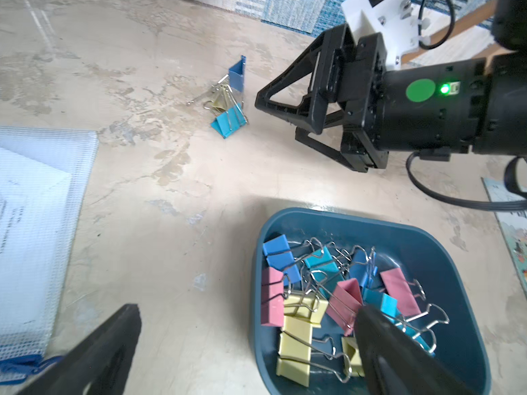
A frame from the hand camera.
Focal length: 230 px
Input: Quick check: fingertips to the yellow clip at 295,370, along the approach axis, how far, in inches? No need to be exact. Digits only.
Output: 2
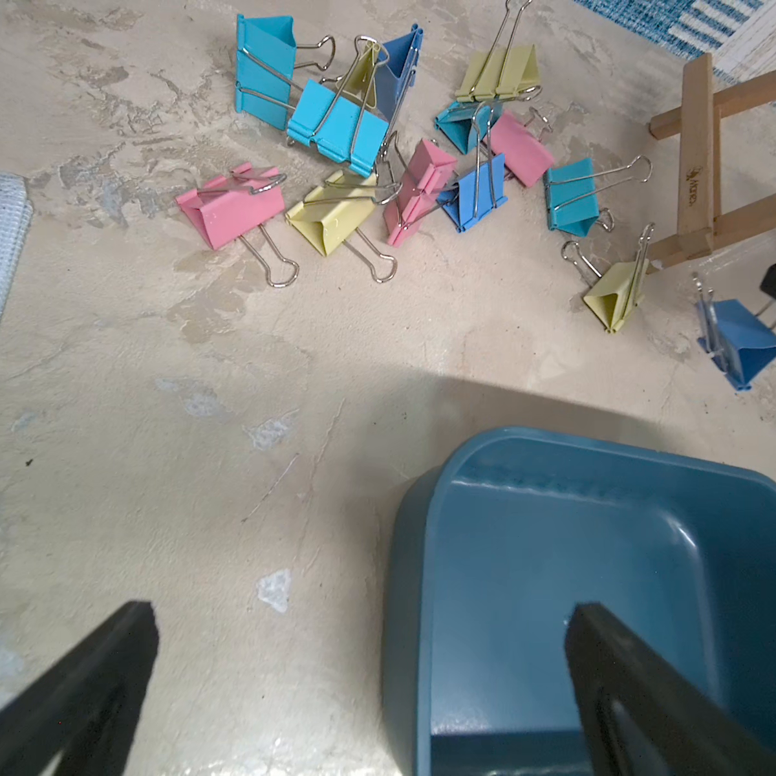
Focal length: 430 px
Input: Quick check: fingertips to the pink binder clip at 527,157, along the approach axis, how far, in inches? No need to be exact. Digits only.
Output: 11
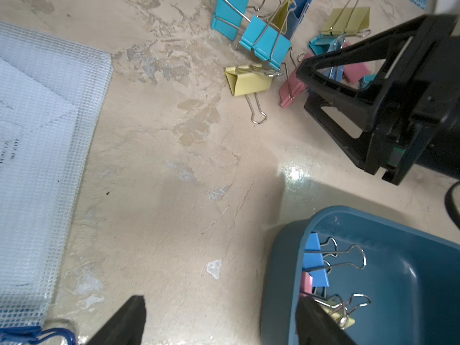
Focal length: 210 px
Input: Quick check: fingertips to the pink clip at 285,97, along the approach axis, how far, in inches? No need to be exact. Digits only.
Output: 8
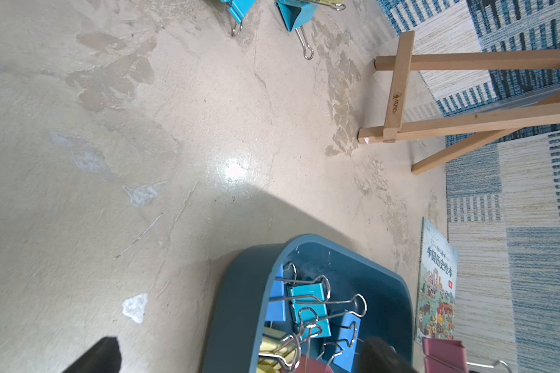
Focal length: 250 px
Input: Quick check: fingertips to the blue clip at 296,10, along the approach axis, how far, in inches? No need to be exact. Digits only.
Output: 11
